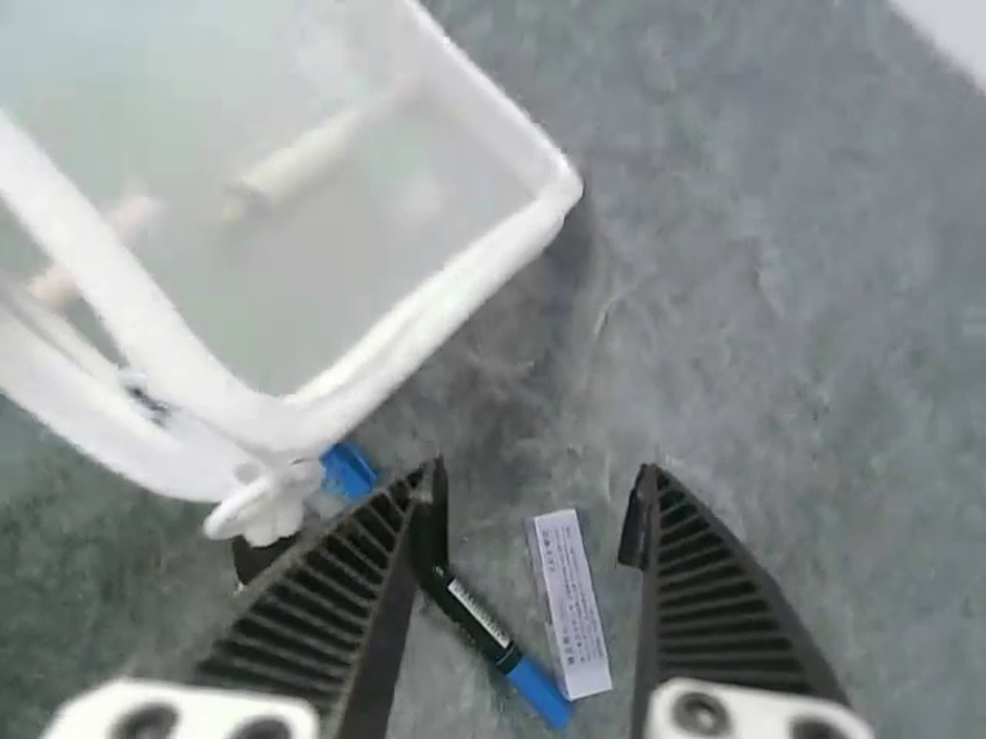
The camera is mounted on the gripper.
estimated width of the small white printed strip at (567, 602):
1.9cm
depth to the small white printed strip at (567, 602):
24.8cm
